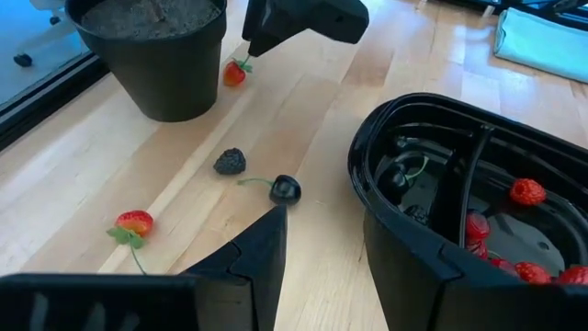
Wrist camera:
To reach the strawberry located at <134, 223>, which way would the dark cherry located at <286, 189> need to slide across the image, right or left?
left
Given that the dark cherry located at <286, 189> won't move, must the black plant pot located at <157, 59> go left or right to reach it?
right
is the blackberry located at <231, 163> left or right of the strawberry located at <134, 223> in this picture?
right
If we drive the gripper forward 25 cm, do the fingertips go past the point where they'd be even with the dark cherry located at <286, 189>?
yes
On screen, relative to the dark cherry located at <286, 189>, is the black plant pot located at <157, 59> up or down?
up
